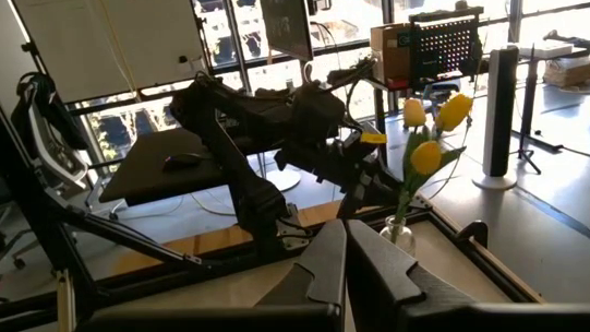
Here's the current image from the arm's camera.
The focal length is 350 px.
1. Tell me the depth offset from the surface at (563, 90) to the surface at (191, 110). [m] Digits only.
-3.32
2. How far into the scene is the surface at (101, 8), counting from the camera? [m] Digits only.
2.78
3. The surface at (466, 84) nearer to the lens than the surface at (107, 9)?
No
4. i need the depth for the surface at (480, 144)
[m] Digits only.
2.95
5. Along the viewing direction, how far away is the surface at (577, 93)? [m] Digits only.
3.82
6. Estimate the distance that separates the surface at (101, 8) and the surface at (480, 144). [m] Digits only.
3.24
